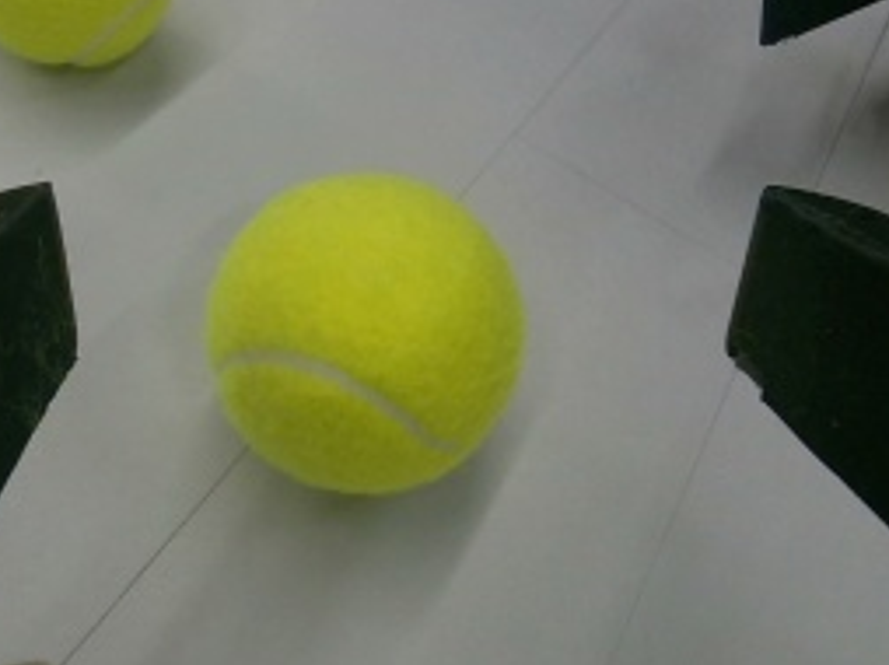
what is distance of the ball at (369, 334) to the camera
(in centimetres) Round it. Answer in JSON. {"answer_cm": 13}
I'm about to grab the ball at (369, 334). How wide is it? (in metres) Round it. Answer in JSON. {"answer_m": 0.06}
